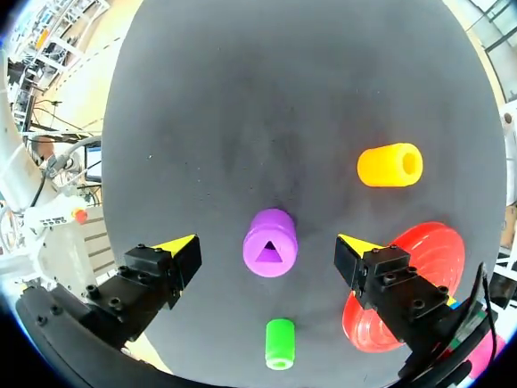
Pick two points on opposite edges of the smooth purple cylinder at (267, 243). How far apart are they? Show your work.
Actual span ~ 2.7 cm
Edges: (243, 243), (296, 243)
Span in the image = 296 - 243 = 53 px
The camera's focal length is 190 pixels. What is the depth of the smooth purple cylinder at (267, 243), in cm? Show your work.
Depth = focal length * actual span / span in the image = 190 * 2.7 / 53 = 9.7 cm
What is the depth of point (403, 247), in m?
0.127
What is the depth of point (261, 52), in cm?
15.1
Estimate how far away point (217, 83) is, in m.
0.151
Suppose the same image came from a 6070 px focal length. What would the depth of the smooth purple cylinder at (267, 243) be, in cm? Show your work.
Depth = focal length * actual span / span in the image = 6070 * 2.7 / 53 = 309.2 cm
